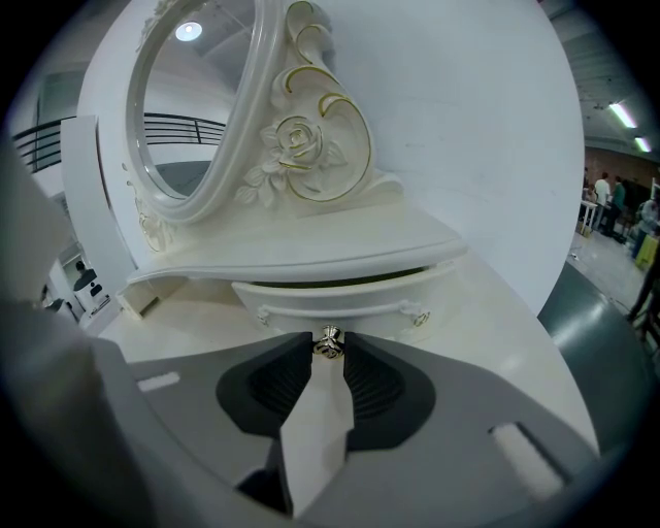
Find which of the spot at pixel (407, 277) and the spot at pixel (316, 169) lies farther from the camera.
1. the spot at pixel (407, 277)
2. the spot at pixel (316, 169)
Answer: 2
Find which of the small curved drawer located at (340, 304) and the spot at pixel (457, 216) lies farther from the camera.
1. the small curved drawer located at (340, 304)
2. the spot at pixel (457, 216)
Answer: 2
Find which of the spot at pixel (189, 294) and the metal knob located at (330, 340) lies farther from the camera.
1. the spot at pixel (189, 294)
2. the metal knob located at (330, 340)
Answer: 1
